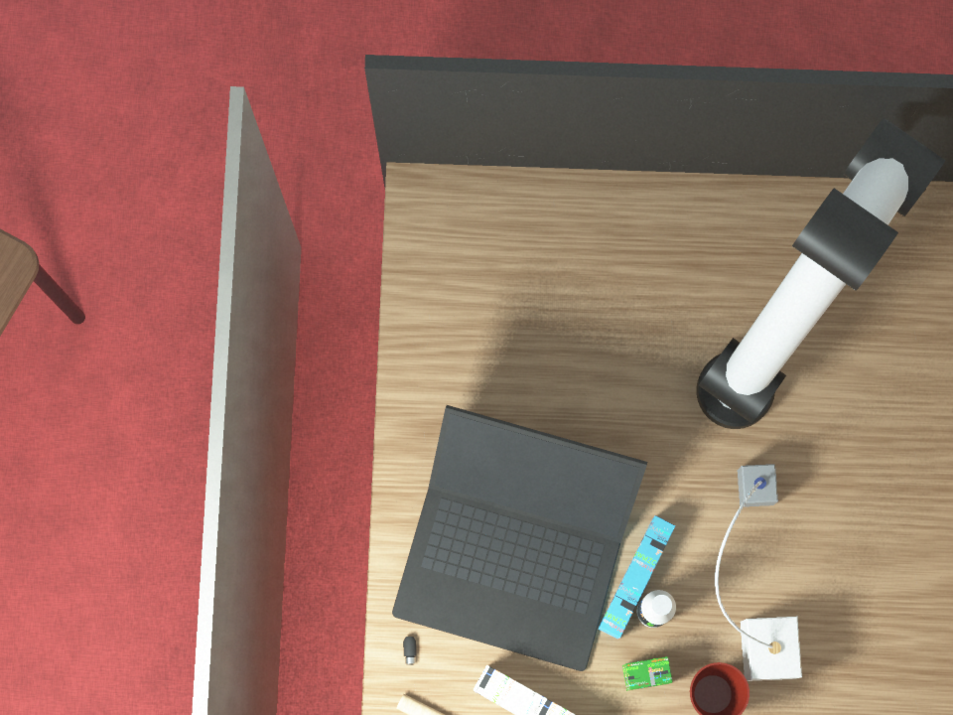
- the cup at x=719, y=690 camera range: 3.12 m
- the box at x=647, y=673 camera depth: 3.06 m
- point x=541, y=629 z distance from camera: 3.13 m
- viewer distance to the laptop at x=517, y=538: 3.16 m
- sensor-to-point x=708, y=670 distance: 3.08 m
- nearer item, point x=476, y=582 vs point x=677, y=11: point x=476, y=582
